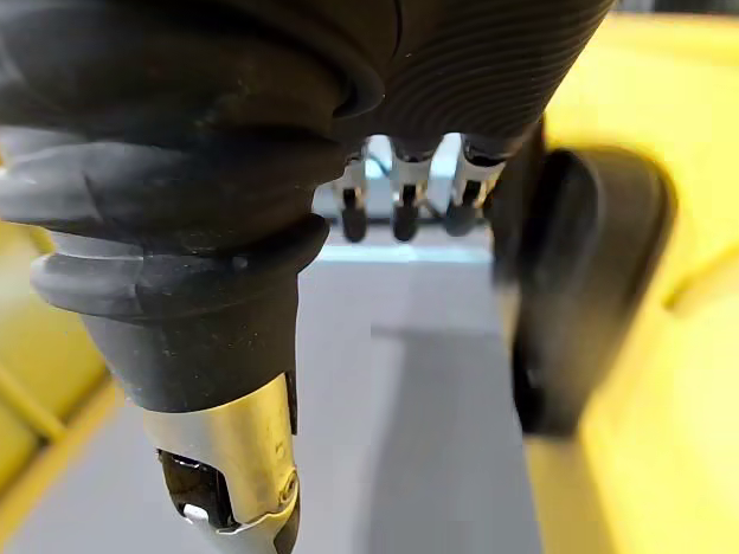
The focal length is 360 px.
Query: Please report the distance between the lens and the point at x=339, y=128. Answer in centimeters. Round it.
Result: Relative to the camera, the point at x=339, y=128 sits at a depth of 8 centimetres.
Query: Say the depth of the point at x=122, y=31. Answer in centimeters. Round it.
Result: The point at x=122, y=31 sits 4 centimetres from the camera.
Query: Is the point at x=245, y=255 less than 3 centimetres from the camera?
Result: no
Query: Work out whether the point at x=585, y=19 or the point at x=226, y=534 is the more distant one.
Result: Of the point at x=585, y=19 and the point at x=226, y=534, the more remote from the camera is the point at x=226, y=534.
Query: How far does the camera sit from the point at x=262, y=468 (centimeters)? Round it.
Result: In camera coordinates, the point at x=262, y=468 has a depth of 9 centimetres.
Query: What's the range from the camera to the point at x=512, y=81 (centimeters)? Round it.
Result: The point at x=512, y=81 lies at roughly 8 centimetres from the camera.
Query: How far off is the point at x=585, y=19 from the point at x=339, y=128 (centimeters)? Round it.
Result: Taking depth into account, the point at x=339, y=128 and the point at x=585, y=19 are 5 centimetres apart.
